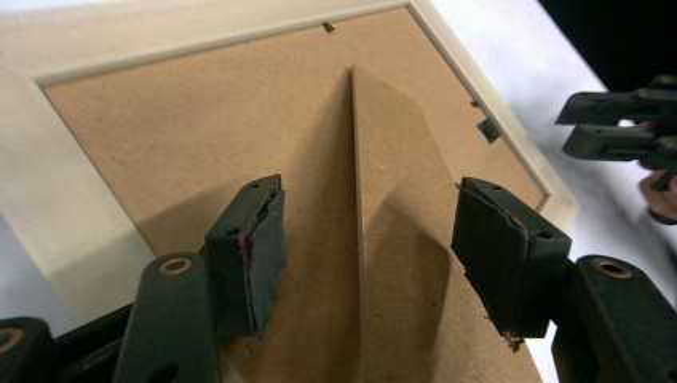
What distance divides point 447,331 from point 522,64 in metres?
0.317

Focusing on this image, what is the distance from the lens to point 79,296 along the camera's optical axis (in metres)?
0.086

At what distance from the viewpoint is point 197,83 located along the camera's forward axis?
0.425ft

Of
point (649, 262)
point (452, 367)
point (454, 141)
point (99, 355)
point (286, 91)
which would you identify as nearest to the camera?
point (99, 355)

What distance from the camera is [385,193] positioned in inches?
4.25

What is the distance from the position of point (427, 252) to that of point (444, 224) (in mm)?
22

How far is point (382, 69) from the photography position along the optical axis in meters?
0.188

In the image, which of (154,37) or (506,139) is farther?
(506,139)

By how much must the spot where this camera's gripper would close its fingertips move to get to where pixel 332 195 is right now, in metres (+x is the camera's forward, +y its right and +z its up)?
(0.028, -0.012, 0.006)

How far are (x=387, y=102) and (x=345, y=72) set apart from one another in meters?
0.027

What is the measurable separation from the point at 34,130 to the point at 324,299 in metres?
0.100

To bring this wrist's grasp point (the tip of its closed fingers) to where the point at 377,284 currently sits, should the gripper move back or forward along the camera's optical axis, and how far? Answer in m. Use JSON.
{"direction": "back", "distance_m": 0.029}

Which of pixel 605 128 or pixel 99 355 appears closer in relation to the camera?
pixel 99 355

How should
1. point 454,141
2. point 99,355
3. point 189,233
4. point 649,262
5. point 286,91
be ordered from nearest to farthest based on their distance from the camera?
point 99,355 → point 189,233 → point 286,91 → point 454,141 → point 649,262

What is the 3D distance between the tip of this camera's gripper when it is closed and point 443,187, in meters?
0.043

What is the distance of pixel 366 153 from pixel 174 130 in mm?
66

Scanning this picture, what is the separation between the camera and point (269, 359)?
4.14 inches

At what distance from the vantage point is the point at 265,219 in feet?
0.264

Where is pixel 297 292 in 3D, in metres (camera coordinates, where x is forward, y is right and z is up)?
(0.118, -0.014, -0.034)

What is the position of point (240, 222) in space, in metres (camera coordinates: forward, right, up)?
(0.073, -0.021, -0.006)

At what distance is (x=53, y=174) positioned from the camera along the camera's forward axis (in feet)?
0.303

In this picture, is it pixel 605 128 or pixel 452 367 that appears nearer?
pixel 452 367

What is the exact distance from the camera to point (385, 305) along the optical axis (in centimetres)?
8.2

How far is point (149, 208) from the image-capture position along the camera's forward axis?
0.345 ft

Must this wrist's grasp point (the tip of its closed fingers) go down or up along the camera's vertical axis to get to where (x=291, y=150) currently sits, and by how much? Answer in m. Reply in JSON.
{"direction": "up", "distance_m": 0.024}

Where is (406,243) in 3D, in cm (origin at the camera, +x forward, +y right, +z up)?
(9.8, 1.9, -1.5)

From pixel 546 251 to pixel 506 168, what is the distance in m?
0.158
